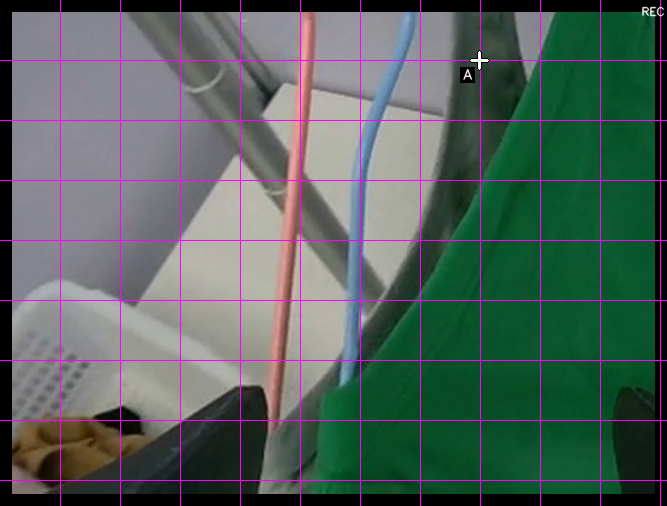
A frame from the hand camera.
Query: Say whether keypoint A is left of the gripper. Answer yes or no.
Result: No
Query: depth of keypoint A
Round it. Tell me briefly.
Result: About 12 inches from the camera.
